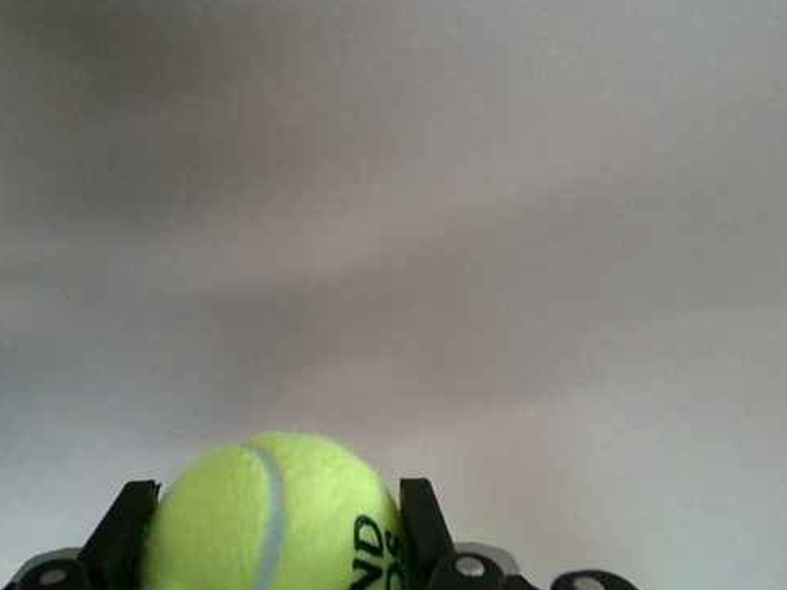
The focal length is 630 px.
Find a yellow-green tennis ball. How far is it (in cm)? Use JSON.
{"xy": [273, 561], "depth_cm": 11.6}
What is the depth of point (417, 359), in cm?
23.9
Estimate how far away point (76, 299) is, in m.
0.223
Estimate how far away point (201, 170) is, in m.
0.196
